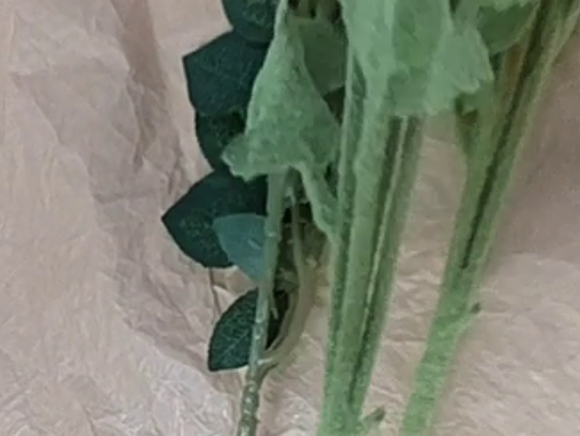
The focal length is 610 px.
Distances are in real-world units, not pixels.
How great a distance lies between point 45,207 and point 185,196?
0.066m

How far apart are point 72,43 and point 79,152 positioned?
0.044 metres

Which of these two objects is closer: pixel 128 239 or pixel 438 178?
pixel 438 178

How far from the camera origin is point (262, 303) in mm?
175

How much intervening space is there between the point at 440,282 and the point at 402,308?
0.013 meters

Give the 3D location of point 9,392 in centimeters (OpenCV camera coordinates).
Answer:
(-11.6, 7.5, 23.3)

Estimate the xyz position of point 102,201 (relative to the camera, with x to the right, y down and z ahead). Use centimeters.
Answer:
(-6.7, -0.6, 21.4)

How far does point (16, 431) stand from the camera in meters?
0.230

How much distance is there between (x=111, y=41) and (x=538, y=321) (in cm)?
17.6

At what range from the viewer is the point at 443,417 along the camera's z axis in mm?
165

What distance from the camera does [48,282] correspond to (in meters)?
0.225

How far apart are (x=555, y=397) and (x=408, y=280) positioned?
0.054m

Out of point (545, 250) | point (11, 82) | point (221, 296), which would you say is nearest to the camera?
point (545, 250)

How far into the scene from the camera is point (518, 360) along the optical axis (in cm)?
15.8

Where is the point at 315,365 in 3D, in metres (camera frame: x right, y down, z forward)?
(0.008, 0.044, 0.181)

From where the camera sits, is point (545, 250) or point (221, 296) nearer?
point (545, 250)

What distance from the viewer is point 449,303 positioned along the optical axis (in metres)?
0.164

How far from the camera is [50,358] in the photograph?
224 mm

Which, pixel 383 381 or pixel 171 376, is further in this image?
pixel 171 376

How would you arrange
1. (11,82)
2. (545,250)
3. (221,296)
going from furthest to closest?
(11,82) → (221,296) → (545,250)

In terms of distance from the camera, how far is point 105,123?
216mm

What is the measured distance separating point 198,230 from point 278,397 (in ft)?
0.192

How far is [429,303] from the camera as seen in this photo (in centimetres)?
16.9
